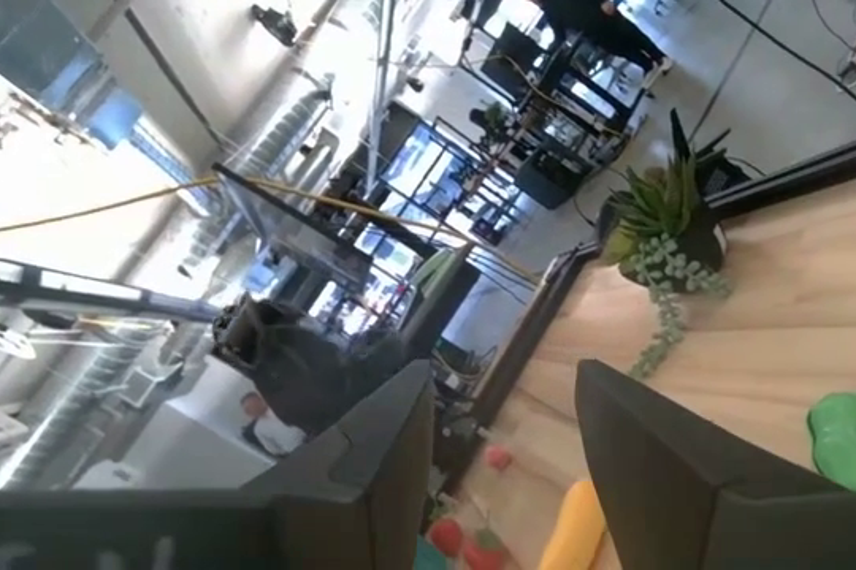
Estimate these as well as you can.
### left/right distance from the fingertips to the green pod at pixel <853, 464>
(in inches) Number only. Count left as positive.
-6.5

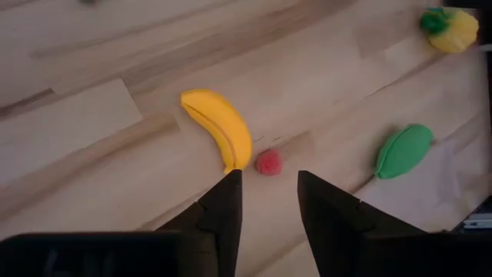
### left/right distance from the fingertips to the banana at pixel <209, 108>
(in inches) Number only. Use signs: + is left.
1.8

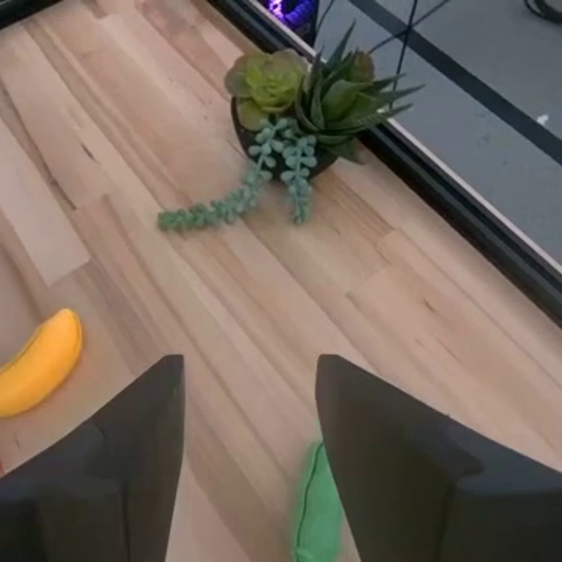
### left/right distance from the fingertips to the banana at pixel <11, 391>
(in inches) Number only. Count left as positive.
5.7

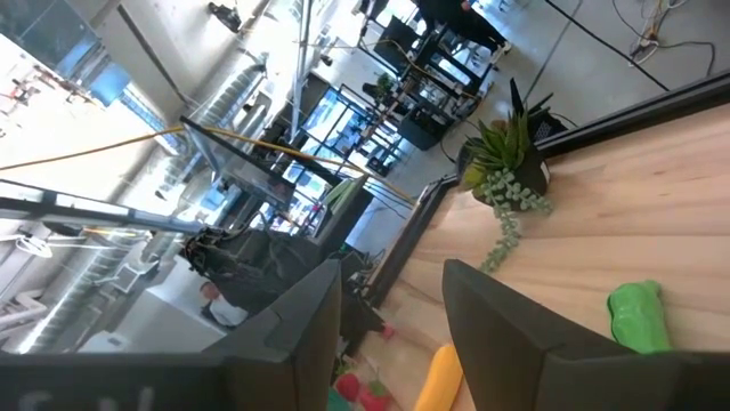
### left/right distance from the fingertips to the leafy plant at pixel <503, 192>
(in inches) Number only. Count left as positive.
-6.4

